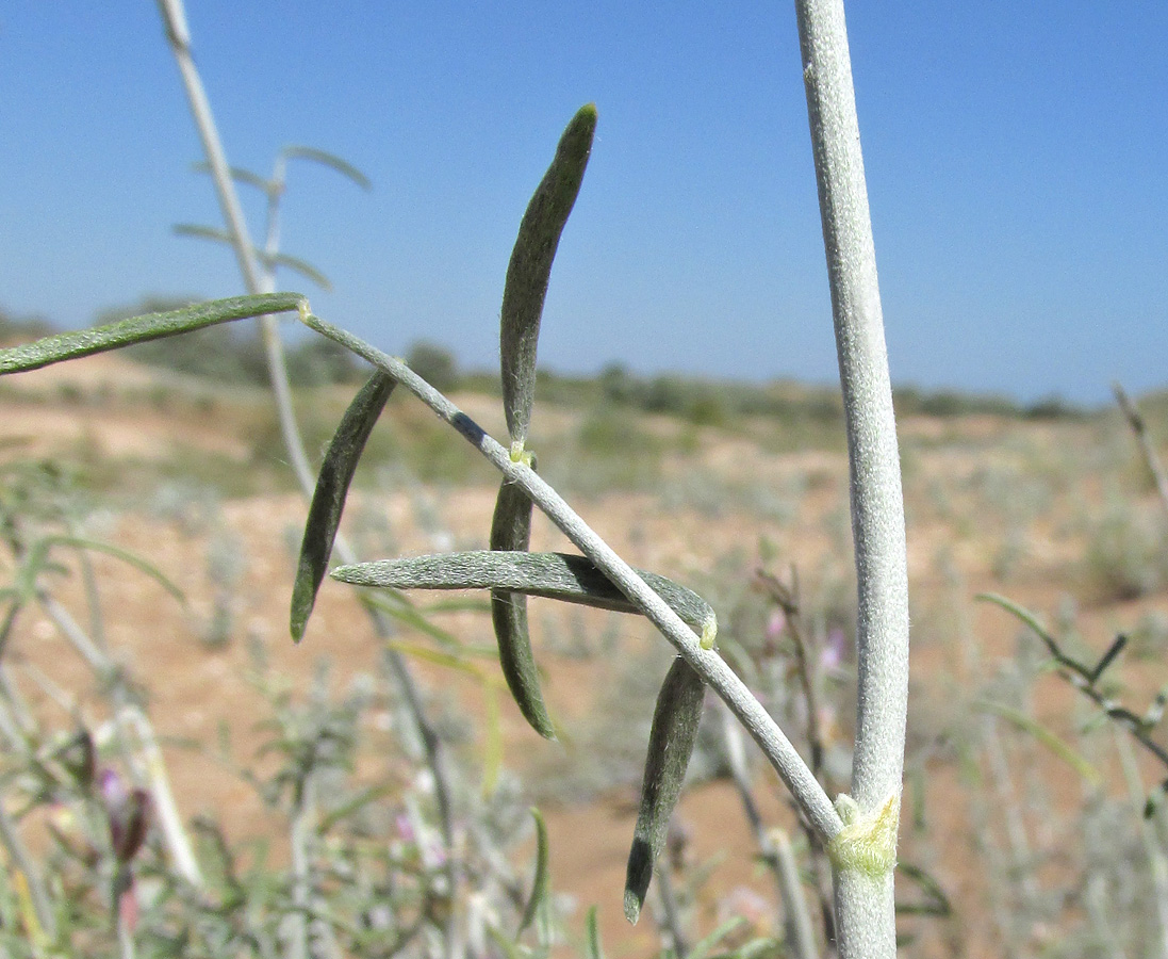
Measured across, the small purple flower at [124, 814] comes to 0.6 cm.
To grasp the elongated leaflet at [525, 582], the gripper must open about 0.3 cm.
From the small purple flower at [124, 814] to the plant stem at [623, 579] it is 12.5 cm.
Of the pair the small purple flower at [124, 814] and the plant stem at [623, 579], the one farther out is the small purple flower.
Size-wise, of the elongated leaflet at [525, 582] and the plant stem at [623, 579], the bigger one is the plant stem.
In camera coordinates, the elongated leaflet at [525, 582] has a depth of 9.8 cm.
